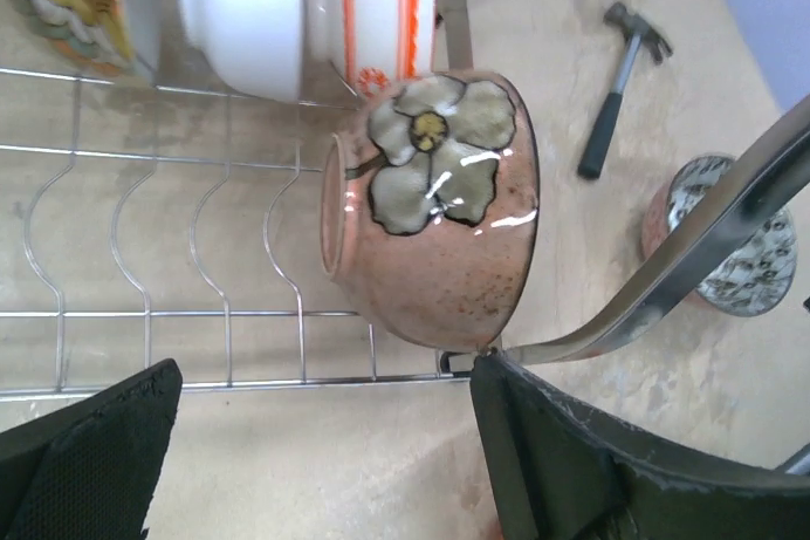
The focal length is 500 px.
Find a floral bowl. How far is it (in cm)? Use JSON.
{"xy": [431, 175], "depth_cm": 17.9}
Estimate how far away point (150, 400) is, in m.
0.130
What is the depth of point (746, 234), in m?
0.154
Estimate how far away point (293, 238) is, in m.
0.322
